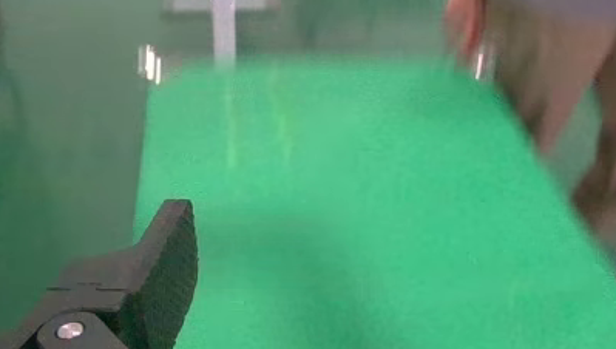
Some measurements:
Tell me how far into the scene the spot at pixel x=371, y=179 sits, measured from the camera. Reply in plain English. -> From the viewpoint of this photo, the spot at pixel x=371, y=179 is 854 mm away.
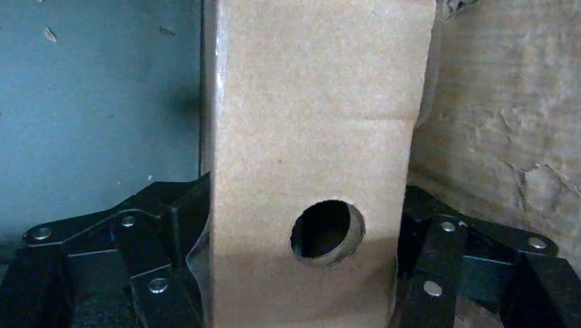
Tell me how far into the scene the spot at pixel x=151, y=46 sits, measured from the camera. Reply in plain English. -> From the viewpoint of this photo, the spot at pixel x=151, y=46 is 231 mm away.
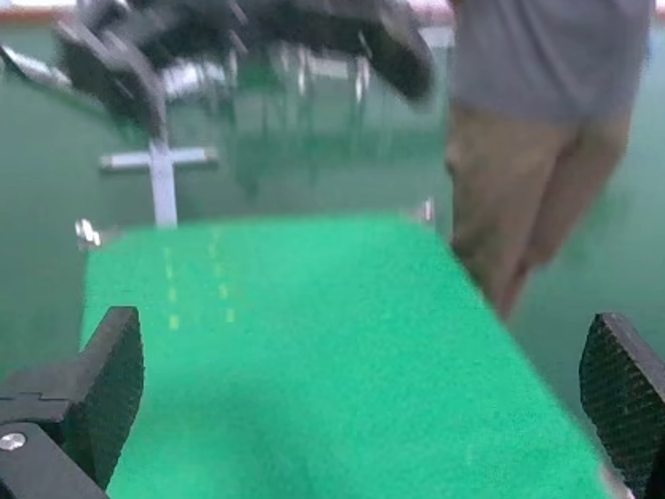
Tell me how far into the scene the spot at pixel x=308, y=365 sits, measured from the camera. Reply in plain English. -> From the viewpoint of this photo, the spot at pixel x=308, y=365 is 895 mm away.
